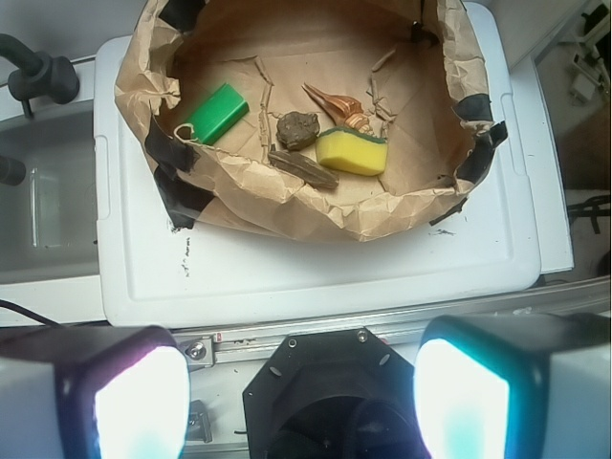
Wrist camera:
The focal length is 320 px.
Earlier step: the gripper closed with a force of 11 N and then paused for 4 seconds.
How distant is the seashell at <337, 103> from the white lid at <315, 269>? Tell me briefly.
Roughly 0.15 m.

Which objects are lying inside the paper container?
It holds a green block, a spiral seashell, a sponge, a brown rock-like lump and a flat brown piece that looks like wood or bark.

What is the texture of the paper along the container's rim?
Crumpled and creased

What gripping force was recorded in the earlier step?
The recorded gripping force was 11 N.

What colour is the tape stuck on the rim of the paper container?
The tape is black.

